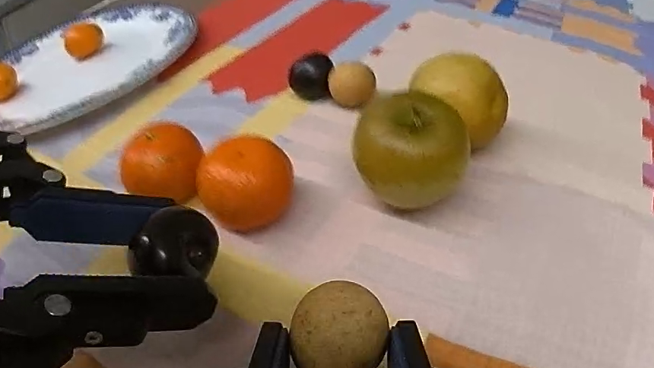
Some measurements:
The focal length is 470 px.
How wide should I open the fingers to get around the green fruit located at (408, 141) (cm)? 4.6 centimetres
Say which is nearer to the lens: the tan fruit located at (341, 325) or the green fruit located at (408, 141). The tan fruit
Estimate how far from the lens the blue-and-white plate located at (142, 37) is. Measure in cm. 35.6 centimetres
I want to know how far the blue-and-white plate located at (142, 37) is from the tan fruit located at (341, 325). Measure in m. 0.346 metres
